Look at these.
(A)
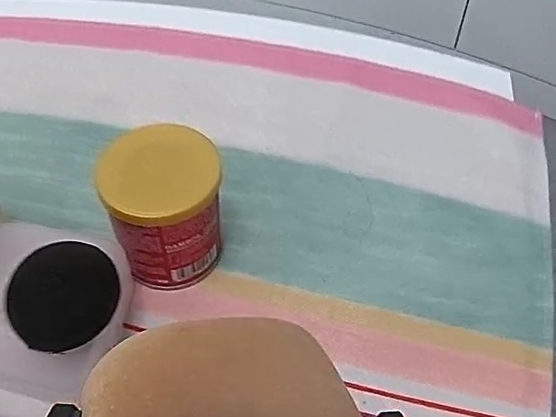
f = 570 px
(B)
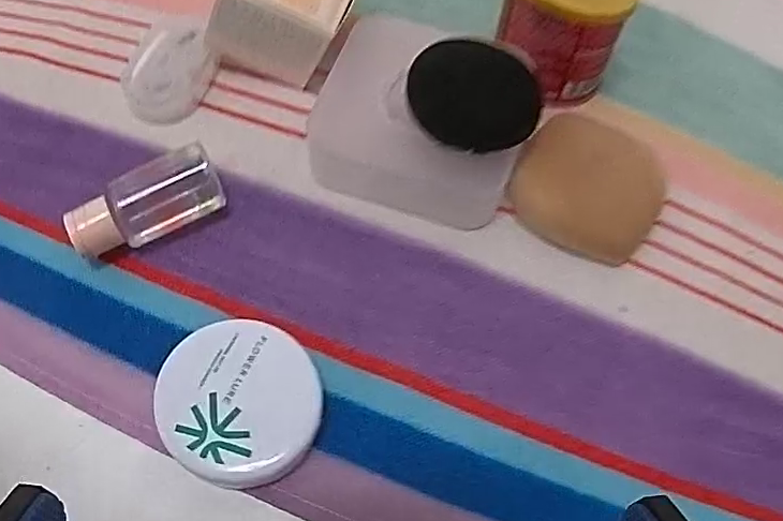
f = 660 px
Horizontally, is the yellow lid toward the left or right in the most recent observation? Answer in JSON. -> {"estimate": "right"}
